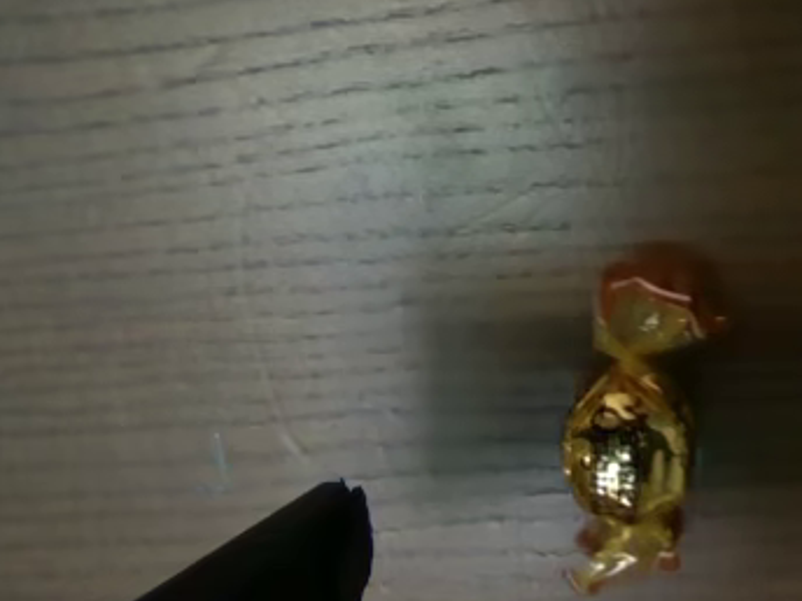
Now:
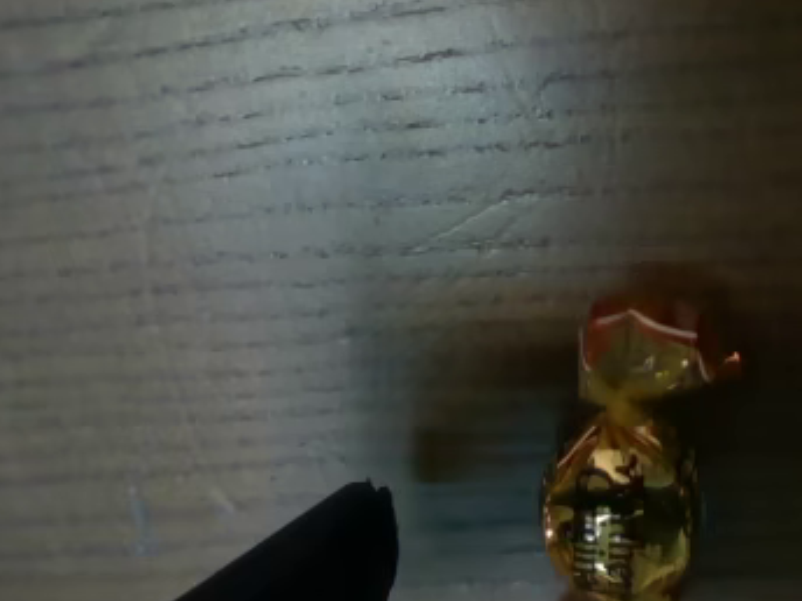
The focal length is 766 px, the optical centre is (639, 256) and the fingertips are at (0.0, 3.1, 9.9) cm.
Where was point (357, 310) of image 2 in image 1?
[411, 283]
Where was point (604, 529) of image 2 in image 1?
[614, 459]
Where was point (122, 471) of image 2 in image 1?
[209, 420]
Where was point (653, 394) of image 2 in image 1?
[656, 350]
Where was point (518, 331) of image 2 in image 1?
[543, 301]
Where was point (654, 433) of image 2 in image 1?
[656, 381]
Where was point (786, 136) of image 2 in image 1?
[764, 136]
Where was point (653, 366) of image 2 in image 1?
[656, 326]
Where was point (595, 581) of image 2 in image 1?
[607, 504]
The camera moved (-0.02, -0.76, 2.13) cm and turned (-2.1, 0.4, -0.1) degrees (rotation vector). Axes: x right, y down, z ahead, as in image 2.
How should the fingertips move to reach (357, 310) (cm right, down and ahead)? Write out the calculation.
Match in image 1: (411, 283)
Lens distortion: small
With the camera's turn undone = (411, 283) rotated by (2.1, -0.4, 0.1) degrees = (405, 255)
Disparity in y = 255 - 310 = -55 px
Pixels from centre = 255 - 256 = -1 px
Depth = (focal length · move down - pixels from centre · move ahead) / disparity = (766 · (-0.76) - (-1) · 2.13) / (-55) = (-582.16 - (-2.13)) / (-55) = -580.03 / (-55) = 10.5 cm
Right of the camera = (x - centre x) · depth / focal length = (357 - 639) · 10.5 / 766 = -3.9 cm
Down from the camera = (y - centre y) · depth / focal length = (310 - 256) · 10.5 / 766 = 0.7 cm
From the fingertips = (right, down, depth) - fingertips = (-3.9, 0.7, 10.5) - (0.0, 3.1, 9.9) = (-3.9, -2.4, 0.6) cm
Between the fingers? no
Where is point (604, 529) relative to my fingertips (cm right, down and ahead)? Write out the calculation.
Match in image 1: (614, 459)
Lens distortion: small
With the camera's turn undone = (614, 459) rotated by (2.1, -0.4, 0.1) degrees = (609, 429)
Disparity in y = 429 - 529 = -100 px
Pixels from centre = 429 - 256 = 173 px
Depth = (focal length · move down - pixels from centre · move ahead) / disparity = (766 · (-0.76) - 173 · 2.13) / (-100) = (-582.16 - 368.49) / (-100) = -950.65 / (-100) = 9.5 cm
Right of the camera = (x - centre x) · depth / focal length = (604 - 639) · 9.5 / 766 = -0.4 cm
Down from the camera = (y - centre y) · depth / focal length = (529 - 256) · 9.5 / 766 = 3.4 cm
From the fingertips = (right, down, depth) - fingertips = (-0.4, 3.4, 9.5) - (0.0, 3.1, 9.9) = (-0.4, 0.3, -0.4) cm
Between the fingers? yes
